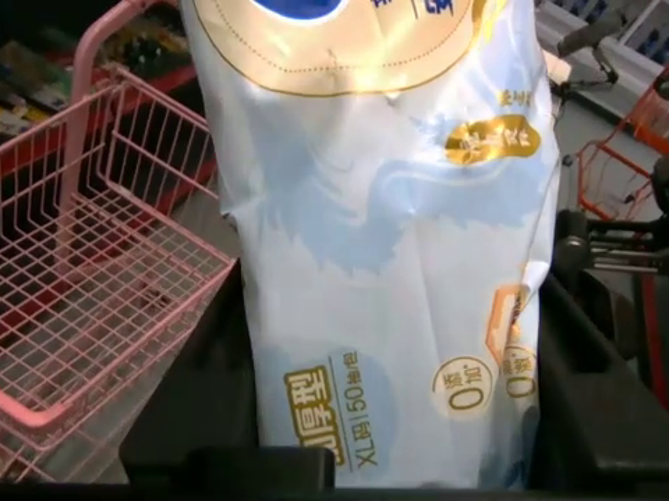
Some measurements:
| pixel (149, 57) camera depth | 1.199 metres |
| pixel (13, 41) range from camera | 1.072 metres |
| distance from camera to pixel (20, 73) | 1.013 metres |
| distance from pixel (13, 41) to pixel (155, 39) | 0.323 metres |
| nearer the camera, pixel (155, 39) or pixel (595, 249) | pixel (155, 39) |
| pixel (53, 77) distance to camera | 1.033 metres |
